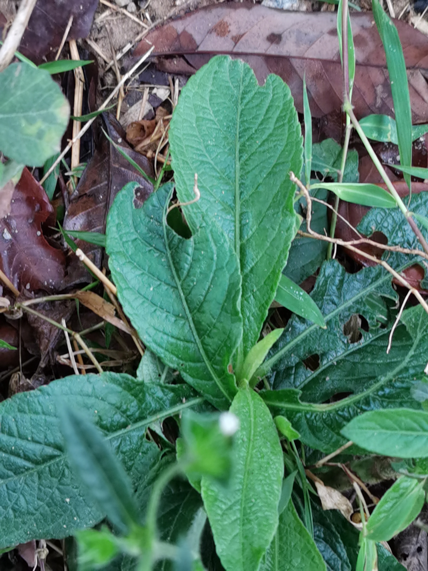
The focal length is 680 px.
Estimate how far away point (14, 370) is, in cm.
33.9
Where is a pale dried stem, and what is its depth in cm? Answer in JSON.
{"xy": [99, 109], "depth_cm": 35.9}
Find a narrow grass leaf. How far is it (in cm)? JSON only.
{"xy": [307, 132], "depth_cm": 32.7}
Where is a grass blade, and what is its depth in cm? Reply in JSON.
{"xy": [359, 193], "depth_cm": 31.5}
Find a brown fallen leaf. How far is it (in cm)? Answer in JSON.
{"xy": [103, 309], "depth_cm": 32.8}
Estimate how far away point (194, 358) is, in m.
0.299
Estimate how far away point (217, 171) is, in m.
0.307
